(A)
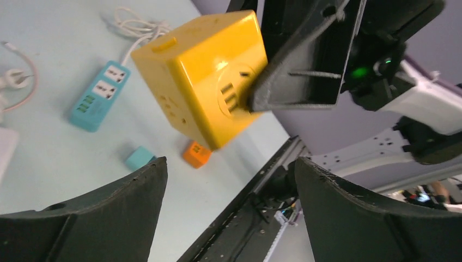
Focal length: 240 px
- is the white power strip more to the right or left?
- left
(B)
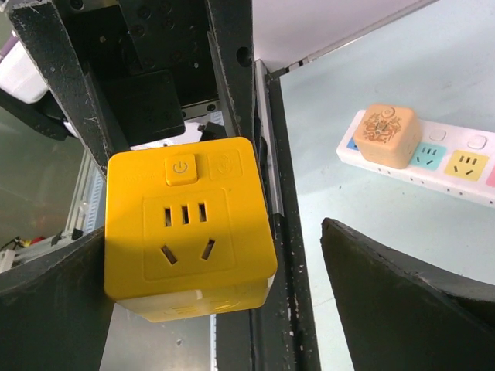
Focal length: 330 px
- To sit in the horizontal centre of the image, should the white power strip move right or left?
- left
